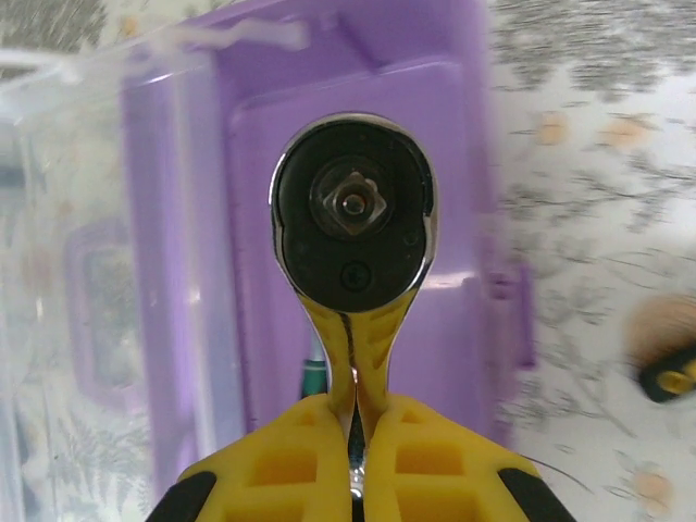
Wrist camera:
- the spot at pixel column 298, row 449 vs the spot at pixel column 513, row 282, which is further away
- The spot at pixel column 513, row 282
- which one closer to camera, the spot at pixel column 243, row 243 or the spot at pixel column 344, row 395?
- The spot at pixel column 344, row 395
- Taking 20 inches as the threshold, is the spot at pixel column 492, row 116 beyond it from the camera?
- Nope
- Which is nearest the camera out of the spot at pixel column 67, row 495 and the spot at pixel column 327, row 174?
- The spot at pixel column 327, row 174
